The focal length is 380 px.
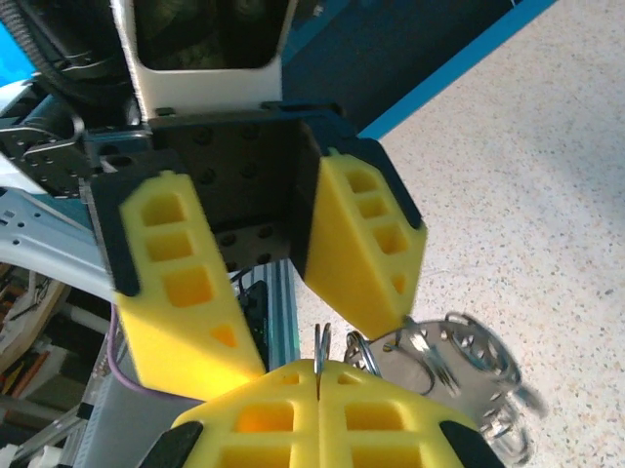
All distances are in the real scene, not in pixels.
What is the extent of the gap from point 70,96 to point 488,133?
1.412 feet

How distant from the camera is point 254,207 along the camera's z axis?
0.496 ft

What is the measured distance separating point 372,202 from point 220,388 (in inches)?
2.76

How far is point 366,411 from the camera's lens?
71 mm

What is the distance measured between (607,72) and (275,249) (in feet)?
1.40

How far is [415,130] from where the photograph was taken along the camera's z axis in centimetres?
56.2

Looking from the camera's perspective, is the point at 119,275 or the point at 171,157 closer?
the point at 119,275

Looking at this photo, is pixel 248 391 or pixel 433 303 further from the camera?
pixel 433 303

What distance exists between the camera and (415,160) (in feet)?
1.71

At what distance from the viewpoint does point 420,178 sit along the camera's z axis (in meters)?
0.49

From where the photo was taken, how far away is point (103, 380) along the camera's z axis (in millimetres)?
811

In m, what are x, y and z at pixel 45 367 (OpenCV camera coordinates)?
(-1.514, 0.730, 2.132)

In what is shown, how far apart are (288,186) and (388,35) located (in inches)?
21.54

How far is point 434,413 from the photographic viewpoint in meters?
0.06

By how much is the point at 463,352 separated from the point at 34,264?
0.42m

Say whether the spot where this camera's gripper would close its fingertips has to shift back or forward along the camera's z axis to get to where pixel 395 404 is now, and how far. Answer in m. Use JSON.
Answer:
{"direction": "back", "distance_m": 0.023}

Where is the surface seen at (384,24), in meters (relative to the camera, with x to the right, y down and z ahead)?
(0.108, -0.329, 0.585)

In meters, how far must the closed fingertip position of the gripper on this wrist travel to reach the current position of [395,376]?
0.02

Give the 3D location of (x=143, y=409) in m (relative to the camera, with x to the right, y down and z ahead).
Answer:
(-0.286, 0.287, 0.634)

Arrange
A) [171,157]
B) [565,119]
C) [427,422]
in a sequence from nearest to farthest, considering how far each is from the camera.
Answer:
[427,422]
[171,157]
[565,119]

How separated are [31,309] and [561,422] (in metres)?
2.29

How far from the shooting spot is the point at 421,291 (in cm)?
39.3

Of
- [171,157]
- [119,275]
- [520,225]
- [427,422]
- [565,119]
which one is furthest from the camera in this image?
[565,119]

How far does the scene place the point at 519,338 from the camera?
30.2 cm

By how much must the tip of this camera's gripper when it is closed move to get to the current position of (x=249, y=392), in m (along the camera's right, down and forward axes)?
(-0.014, -0.005, -0.020)

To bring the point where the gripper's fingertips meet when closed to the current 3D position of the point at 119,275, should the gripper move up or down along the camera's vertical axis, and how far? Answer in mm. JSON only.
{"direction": "up", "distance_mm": 26}

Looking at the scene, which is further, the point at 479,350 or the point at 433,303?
the point at 433,303
